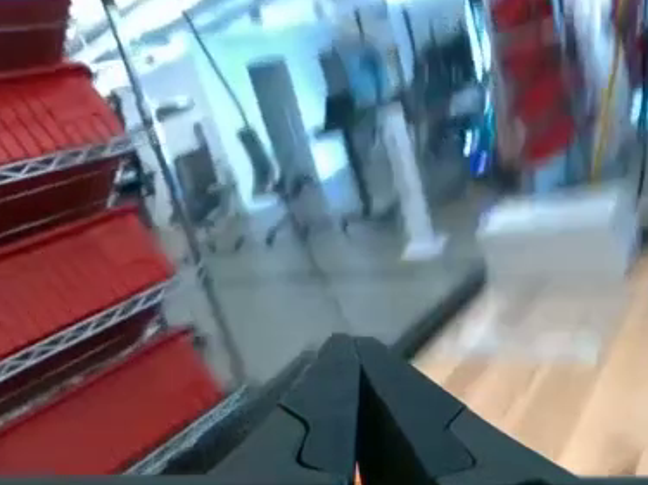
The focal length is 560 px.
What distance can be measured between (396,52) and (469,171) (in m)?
0.99

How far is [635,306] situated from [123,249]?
40.31 inches

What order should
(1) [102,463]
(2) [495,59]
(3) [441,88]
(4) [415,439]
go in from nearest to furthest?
(4) [415,439] < (1) [102,463] < (2) [495,59] < (3) [441,88]

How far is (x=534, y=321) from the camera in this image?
59.3 centimetres

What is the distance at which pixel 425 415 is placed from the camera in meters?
0.07

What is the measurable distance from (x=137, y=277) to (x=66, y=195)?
0.755ft

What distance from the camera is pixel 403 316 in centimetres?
263.9

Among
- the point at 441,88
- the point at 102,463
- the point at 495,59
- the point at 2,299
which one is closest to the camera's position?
the point at 2,299

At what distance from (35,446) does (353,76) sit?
140.50 inches

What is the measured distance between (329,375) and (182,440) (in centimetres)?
128.1

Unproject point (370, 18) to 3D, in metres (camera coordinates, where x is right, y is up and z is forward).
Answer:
(0.326, 1.582, 4.021)

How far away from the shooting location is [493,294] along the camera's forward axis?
0.70m

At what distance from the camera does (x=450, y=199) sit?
420.4cm

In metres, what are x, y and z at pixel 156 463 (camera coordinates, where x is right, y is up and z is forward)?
(-0.367, -0.484, 1.192)

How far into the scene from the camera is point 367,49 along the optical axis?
13.401 ft

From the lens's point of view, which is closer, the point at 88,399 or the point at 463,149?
the point at 88,399

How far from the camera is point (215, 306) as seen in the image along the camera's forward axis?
53.30 inches

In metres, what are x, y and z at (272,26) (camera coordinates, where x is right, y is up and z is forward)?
(-0.393, 1.624, 4.270)

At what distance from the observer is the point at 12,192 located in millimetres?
1069

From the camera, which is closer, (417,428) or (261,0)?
(417,428)

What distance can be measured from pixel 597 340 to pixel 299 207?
13.186ft

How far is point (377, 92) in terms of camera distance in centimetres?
415.3

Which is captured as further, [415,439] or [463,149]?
[463,149]
